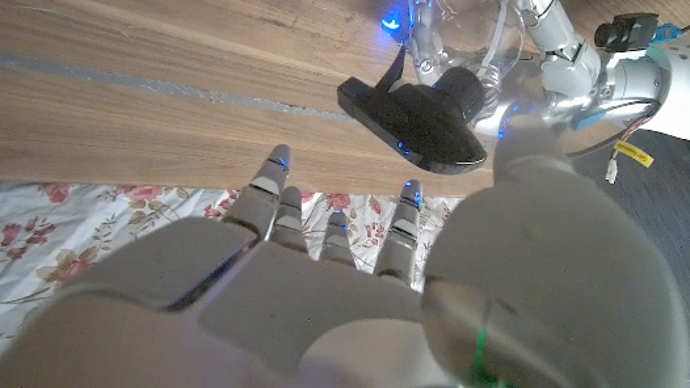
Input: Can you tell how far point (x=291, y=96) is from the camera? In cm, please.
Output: 40.0 cm
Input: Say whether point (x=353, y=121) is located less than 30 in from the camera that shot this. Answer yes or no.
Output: Yes
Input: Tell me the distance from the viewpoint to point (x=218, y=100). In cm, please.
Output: 39.1 cm
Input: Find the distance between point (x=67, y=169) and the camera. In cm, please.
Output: 47.8 cm
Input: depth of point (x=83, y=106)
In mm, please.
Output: 374 mm
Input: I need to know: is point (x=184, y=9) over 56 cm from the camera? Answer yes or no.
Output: No
